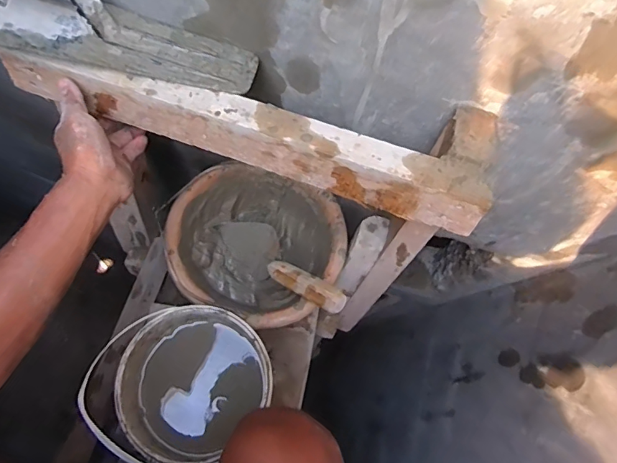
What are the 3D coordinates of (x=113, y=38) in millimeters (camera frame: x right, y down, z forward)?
(-193, -190, 451)

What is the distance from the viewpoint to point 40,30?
0.43 m

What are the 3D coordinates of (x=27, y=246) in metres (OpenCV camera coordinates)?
(-0.238, 0.012, 0.379)

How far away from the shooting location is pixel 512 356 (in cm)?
84.7

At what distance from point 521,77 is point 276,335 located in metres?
0.52

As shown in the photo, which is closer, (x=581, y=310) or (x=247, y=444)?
(x=247, y=444)

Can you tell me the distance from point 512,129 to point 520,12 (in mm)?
151

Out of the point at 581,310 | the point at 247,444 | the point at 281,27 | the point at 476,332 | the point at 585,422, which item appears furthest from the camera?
the point at 476,332

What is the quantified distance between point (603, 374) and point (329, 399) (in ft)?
5.22

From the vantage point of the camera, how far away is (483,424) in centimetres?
88.5

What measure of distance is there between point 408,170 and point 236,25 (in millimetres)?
217

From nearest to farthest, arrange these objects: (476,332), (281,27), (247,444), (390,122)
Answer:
1. (247,444)
2. (281,27)
3. (390,122)
4. (476,332)

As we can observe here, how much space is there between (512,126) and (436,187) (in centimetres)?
11.0

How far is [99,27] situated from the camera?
441mm

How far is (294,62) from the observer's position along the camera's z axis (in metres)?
0.48

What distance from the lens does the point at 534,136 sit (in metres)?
0.47

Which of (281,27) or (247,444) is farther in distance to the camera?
(281,27)

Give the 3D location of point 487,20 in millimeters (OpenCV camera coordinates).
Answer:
(131, -155, 357)

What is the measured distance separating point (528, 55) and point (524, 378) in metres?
0.59

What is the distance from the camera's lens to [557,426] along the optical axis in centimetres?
66.5

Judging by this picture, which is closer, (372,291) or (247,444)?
(247,444)

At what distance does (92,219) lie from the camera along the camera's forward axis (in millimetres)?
407

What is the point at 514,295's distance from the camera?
2.973 ft
